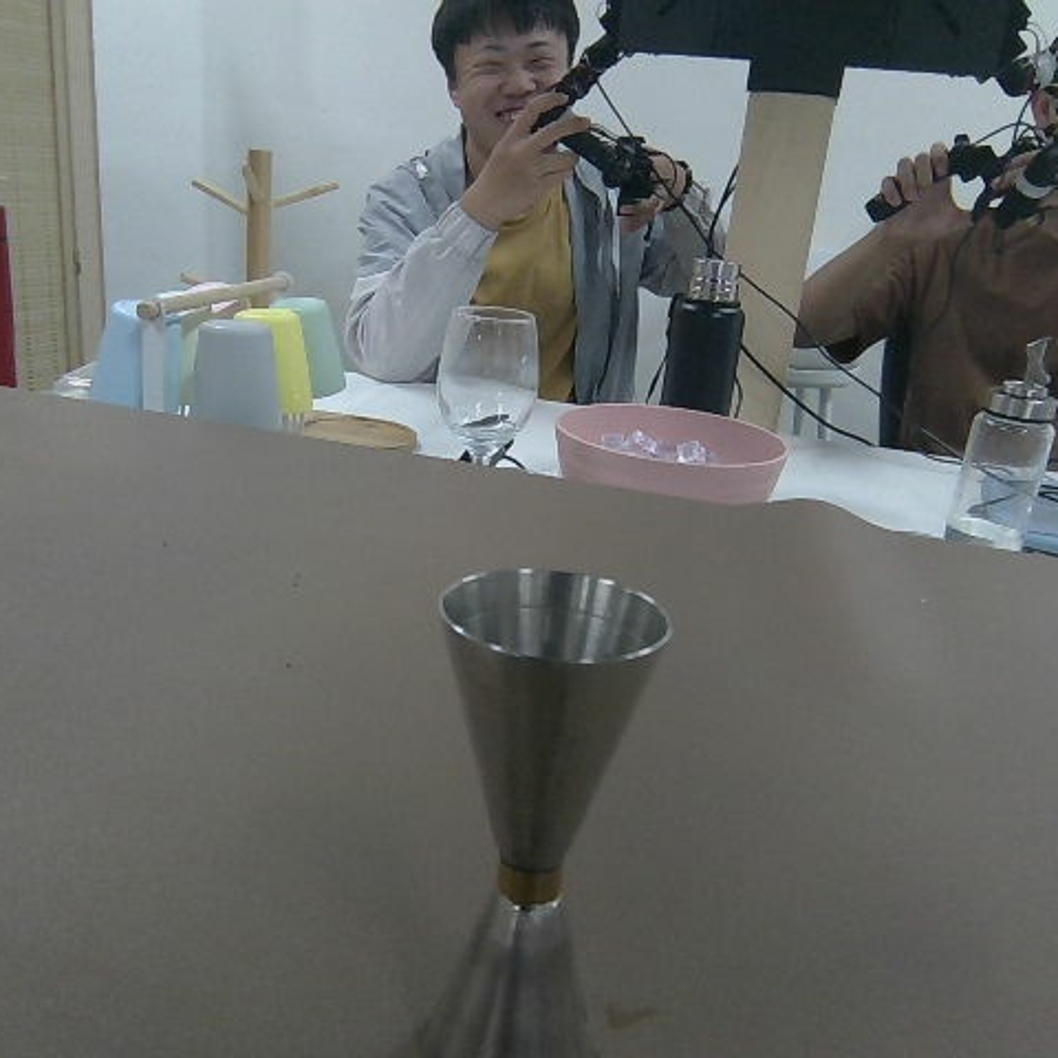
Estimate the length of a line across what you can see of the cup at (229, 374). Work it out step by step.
Physical size: about 6.3 cm
Edge pixels: (195, 374), (276, 374)
Size in the image = 276 - 195 = 81 px
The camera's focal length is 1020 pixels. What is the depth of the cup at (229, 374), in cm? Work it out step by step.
Depth = focal length * physical size / size in the image = 1020 * 6.3 / 81 = 79.3 cm
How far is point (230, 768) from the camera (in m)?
0.345
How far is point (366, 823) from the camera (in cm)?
32.3
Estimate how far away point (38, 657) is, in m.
0.405
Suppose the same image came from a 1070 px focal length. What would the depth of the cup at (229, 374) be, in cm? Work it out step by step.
Depth = focal length * physical size / size in the image = 1070 * 6.3 / 81 = 83.2 cm
